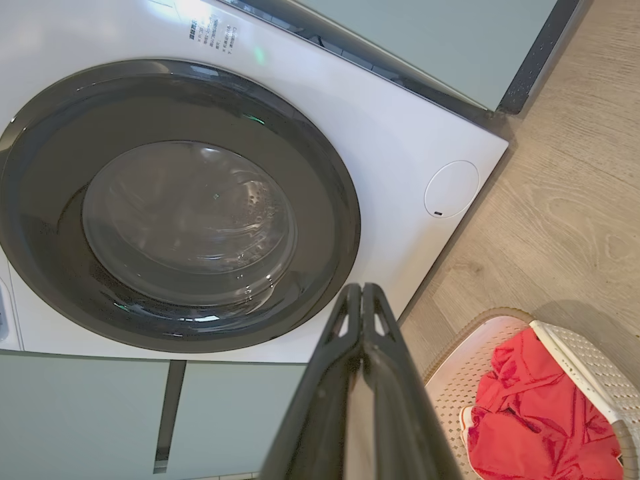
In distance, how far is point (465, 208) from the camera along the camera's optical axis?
0.620 metres

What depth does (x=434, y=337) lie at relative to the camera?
67.8 cm

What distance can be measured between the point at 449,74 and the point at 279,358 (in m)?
0.652

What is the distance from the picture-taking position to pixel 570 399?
1.152ft

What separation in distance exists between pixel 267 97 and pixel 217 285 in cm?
35.1

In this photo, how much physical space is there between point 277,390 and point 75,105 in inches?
27.94

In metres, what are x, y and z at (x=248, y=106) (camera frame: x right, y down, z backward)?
(-0.088, -0.165, -0.415)

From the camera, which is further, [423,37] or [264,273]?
[264,273]

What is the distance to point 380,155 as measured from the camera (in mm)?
519

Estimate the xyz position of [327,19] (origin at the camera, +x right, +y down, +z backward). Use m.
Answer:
(0.008, -0.287, -0.421)

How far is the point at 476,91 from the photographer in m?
0.505

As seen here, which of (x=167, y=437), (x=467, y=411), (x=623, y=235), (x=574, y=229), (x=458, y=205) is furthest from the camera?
(x=167, y=437)

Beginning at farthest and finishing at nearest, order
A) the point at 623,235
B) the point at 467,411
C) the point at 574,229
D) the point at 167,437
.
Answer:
the point at 167,437
the point at 467,411
the point at 574,229
the point at 623,235

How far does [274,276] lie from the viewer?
0.613m

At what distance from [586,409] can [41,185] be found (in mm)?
728

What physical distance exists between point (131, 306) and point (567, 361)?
2.046 feet

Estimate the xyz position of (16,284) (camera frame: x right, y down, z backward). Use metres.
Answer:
(-0.460, 0.067, -0.532)

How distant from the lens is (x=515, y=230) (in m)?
0.544

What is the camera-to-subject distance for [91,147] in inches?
17.38

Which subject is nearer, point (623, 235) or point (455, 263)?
point (623, 235)

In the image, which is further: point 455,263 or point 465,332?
point 455,263

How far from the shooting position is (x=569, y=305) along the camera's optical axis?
1.431 ft

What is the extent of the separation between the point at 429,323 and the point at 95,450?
83.9 cm
